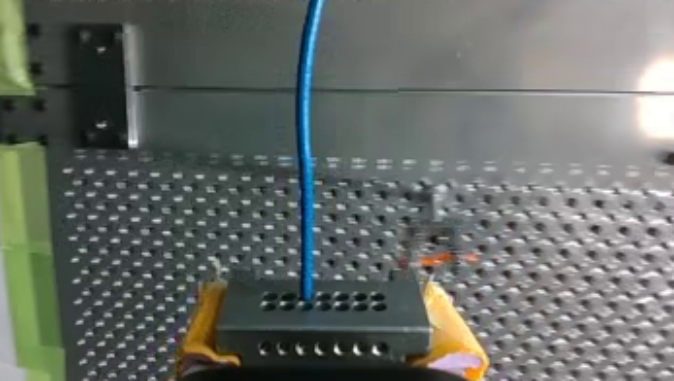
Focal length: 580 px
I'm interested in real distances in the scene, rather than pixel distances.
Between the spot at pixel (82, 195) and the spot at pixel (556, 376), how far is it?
424 millimetres.

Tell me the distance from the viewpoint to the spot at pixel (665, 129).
427 millimetres.

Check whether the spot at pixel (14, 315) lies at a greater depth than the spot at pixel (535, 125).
Yes.

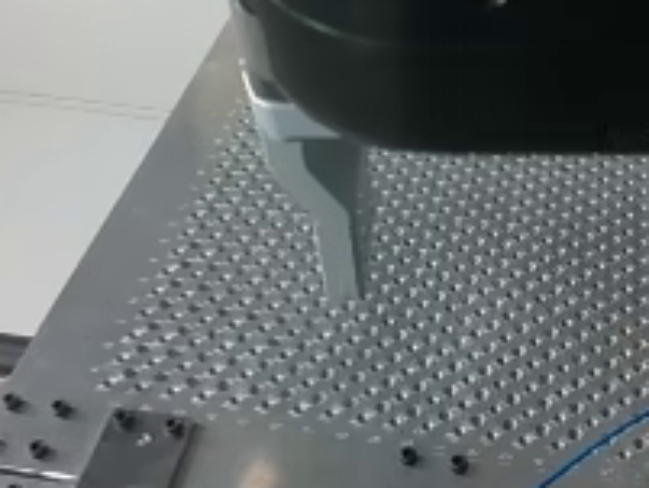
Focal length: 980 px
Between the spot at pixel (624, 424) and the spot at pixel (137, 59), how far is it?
1489 millimetres.

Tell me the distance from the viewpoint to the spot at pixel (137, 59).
1894 millimetres.

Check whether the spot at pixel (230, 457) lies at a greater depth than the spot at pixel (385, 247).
No.

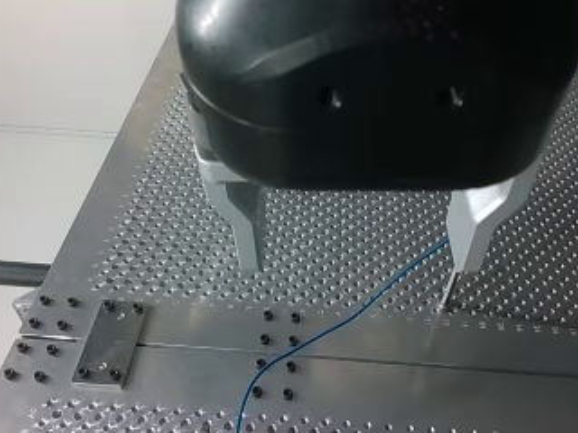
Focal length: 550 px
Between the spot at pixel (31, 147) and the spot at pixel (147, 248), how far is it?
1405 millimetres.

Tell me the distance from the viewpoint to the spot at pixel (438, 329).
588 millimetres.

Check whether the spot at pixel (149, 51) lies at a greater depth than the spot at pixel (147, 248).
Yes.

